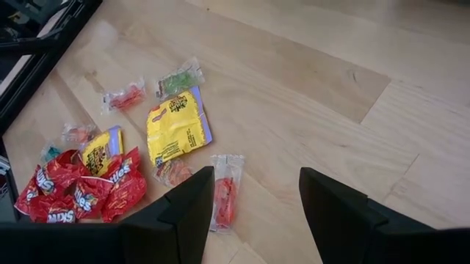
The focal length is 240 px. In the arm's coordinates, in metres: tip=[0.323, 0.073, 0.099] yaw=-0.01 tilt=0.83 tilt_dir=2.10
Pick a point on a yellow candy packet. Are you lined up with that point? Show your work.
Yellow candy packet: pixel (178, 132)
Where the gripper would land if it went straight down: (310, 192)
Error right in the image: about -0.135 m
Error up in the image: about 0.070 m
Image right, in the arm's axes = (cos(yaw), sin(yaw)) = (cos(-0.01), sin(-0.01)) = (1.000, -0.010)
Image up, in the arm's axes = (-sin(yaw), cos(yaw)) = (0.010, 1.000)
Move = error right * image right + error up * image up = -0.135 * (1.000, -0.010) + 0.070 * (0.010, 1.000) = (-0.134, 0.071) m
Goal = tip + move = (0.323, 0.073) + (-0.134, 0.071) = (0.189, 0.144) m
Distance to move = sqrt((-0.134)^2 + 0.071^2) = 0.152 m
Lined up (within 0.02 m)? 0.152 >= 0.02, so no
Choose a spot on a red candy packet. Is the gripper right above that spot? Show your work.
Red candy packet: pixel (93, 187)
Where the gripper would land if it went straight down: (310, 192)
Error right in the image: about -0.244 m
Error up in the image: about 0.012 m
Image right, in the arm's axes = (cos(yaw), sin(yaw)) = (cos(-0.01), sin(-0.01)) = (1.000, -0.010)
Image up, in the arm's axes = (-sin(yaw), cos(yaw)) = (0.010, 1.000)
Move = error right * image right + error up * image up = -0.244 * (1.000, -0.010) + 0.012 * (0.010, 1.000) = (-0.244, 0.014) m
Goal = tip + move = (0.323, 0.073) + (-0.244, 0.014) = (0.079, 0.087) m
Distance to move = sqrt((-0.244)^2 + 0.014^2) = 0.244 m
Lined up (within 0.02 m)? 0.244 >= 0.02, so no
